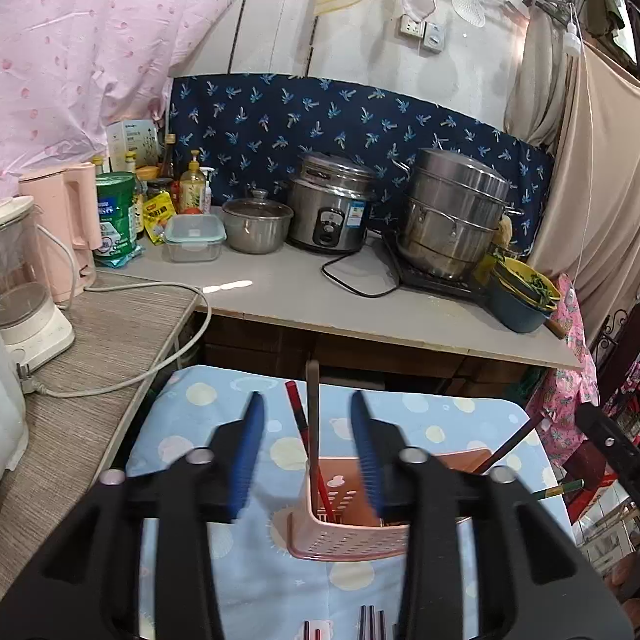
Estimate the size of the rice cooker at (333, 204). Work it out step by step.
True size ≈ 22.7 cm
Edge pixels: (289, 194), (370, 214)
Size in the image = √((370 - 289)² + (214 - 194)²) = 83 px
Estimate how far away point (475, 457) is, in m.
0.249
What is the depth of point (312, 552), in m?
0.246
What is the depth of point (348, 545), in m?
0.218
